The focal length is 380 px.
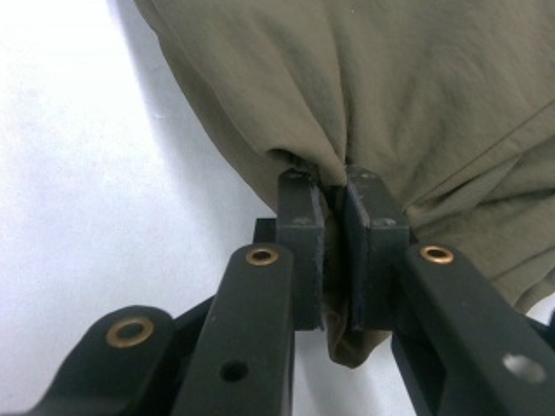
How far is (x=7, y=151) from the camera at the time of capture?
0.115 m

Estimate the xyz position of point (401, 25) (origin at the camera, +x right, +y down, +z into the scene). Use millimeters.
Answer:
(38, -56, 113)

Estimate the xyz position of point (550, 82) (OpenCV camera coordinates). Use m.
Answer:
(0.078, -0.036, 0.102)

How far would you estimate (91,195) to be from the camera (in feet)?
0.366

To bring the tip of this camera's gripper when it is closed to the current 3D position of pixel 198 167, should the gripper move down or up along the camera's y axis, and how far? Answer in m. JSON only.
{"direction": "up", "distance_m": 0.021}

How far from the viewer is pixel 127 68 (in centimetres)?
12.9

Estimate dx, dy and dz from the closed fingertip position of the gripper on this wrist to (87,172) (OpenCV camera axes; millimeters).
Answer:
(-71, -19, 2)

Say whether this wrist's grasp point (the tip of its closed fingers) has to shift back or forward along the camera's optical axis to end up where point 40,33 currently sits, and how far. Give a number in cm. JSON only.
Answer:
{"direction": "forward", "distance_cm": 2.0}

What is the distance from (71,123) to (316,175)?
82mm

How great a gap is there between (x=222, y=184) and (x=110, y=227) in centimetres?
3.4

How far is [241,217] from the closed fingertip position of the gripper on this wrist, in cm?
2.6

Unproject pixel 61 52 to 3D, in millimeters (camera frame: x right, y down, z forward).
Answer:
(-72, -52, 129)

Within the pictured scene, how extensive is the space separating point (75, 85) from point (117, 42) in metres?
0.022

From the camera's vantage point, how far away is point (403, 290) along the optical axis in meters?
0.064

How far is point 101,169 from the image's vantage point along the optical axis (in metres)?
0.115

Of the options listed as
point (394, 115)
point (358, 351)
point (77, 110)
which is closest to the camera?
point (358, 351)

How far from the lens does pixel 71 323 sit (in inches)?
3.87

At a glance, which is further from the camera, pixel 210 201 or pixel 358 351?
pixel 210 201

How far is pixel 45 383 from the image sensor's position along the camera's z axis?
9.3 cm

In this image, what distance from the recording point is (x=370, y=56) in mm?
107

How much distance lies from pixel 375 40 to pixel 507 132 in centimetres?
4.6

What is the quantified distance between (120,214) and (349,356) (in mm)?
74

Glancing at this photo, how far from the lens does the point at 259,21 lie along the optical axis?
91 millimetres

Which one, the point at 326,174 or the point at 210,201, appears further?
the point at 210,201

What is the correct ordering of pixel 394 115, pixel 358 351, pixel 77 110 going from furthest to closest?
pixel 77 110 → pixel 394 115 → pixel 358 351

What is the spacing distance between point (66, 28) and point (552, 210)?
0.537ft

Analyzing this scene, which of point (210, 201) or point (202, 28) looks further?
point (210, 201)
